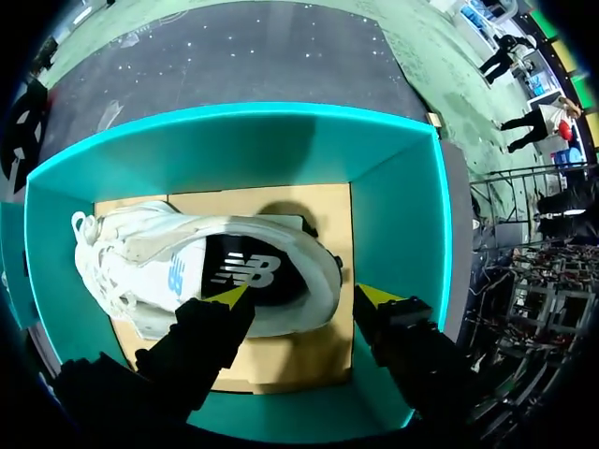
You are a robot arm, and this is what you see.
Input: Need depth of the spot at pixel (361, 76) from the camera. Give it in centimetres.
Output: About 116.1 centimetres.
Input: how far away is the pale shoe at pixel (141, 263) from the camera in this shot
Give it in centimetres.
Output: About 9.9 centimetres.
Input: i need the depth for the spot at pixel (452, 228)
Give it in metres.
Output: About 0.268 metres.
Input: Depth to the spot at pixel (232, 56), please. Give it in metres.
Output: About 0.957 metres.
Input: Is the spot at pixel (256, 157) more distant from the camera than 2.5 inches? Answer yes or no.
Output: Yes.
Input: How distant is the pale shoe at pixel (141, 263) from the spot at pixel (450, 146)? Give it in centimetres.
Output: About 45.4 centimetres.
